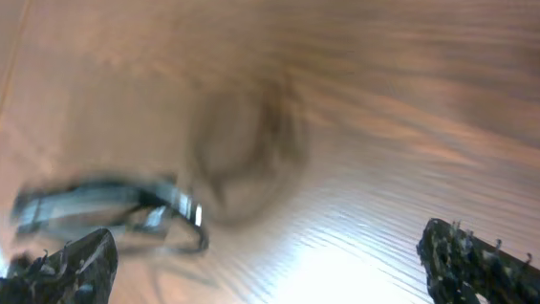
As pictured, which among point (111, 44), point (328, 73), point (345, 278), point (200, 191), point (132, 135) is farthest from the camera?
point (111, 44)

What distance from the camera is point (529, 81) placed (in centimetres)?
19.0

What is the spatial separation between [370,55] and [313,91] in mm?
53

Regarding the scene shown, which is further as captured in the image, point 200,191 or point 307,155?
point 200,191

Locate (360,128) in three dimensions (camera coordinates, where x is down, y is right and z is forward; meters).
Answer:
(-0.018, 0.071, 0.244)

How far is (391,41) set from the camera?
9.33 inches

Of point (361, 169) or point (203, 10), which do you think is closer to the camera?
point (361, 169)

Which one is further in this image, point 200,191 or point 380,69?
point 200,191

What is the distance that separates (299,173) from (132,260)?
0.259m

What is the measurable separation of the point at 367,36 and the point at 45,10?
736 mm

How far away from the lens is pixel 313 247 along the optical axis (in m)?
0.255

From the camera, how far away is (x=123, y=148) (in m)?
0.423

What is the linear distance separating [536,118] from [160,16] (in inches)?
16.22

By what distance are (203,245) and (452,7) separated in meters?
0.299

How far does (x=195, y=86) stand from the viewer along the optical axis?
35.4 centimetres

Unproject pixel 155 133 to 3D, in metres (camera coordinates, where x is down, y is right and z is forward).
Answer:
(-0.024, -0.145, 0.386)

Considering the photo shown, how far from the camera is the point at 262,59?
11.96 inches

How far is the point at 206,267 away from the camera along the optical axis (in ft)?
1.036

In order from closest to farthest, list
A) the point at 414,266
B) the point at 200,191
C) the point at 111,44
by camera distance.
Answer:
the point at 414,266 < the point at 200,191 < the point at 111,44

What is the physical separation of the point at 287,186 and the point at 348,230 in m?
0.063

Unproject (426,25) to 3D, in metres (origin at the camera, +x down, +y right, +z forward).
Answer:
(-0.092, 0.114, 0.225)

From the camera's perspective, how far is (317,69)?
0.883 ft

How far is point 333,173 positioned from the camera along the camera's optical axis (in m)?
0.253
